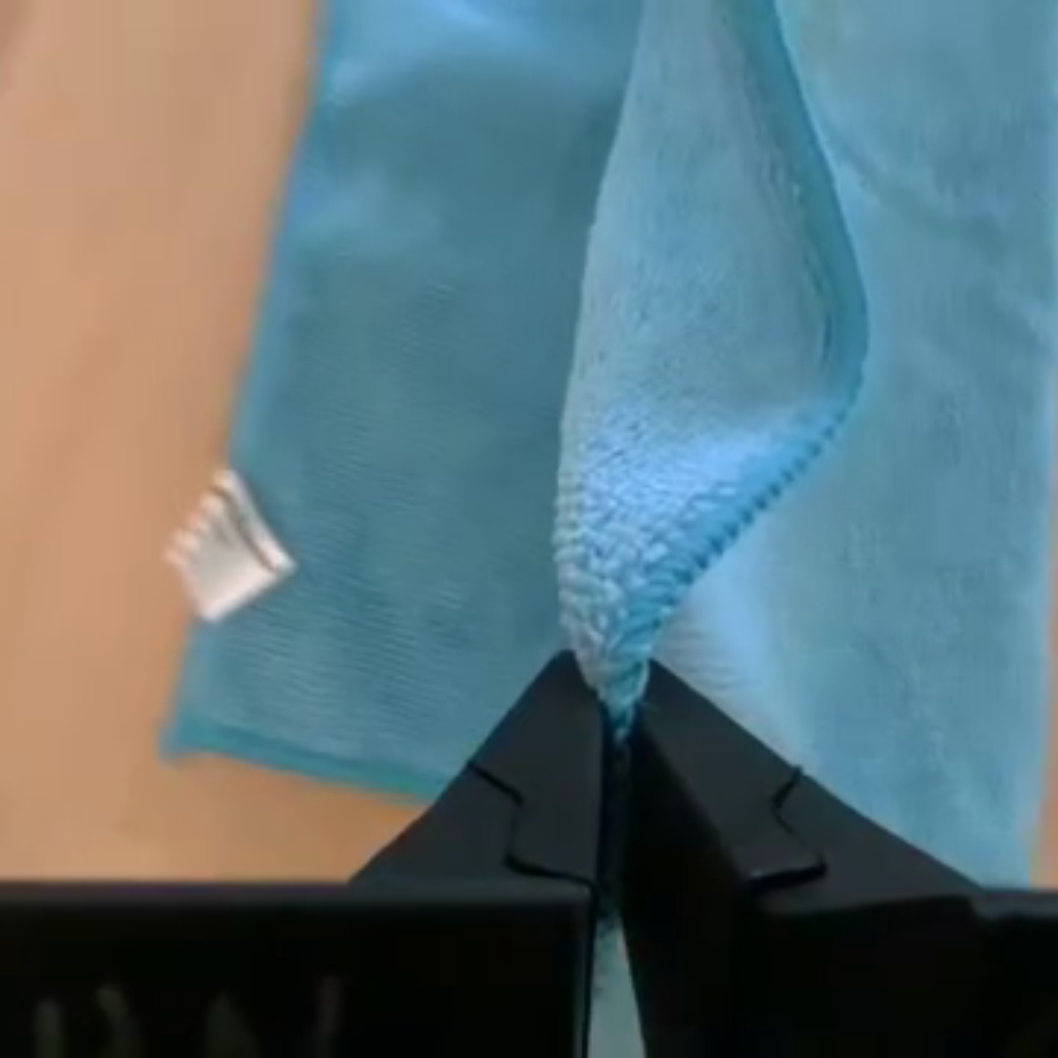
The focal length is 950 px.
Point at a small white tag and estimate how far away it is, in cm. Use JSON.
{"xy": [227, 556], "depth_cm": 20.9}
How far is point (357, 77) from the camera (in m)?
0.223
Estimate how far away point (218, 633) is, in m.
0.207
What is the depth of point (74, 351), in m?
0.210
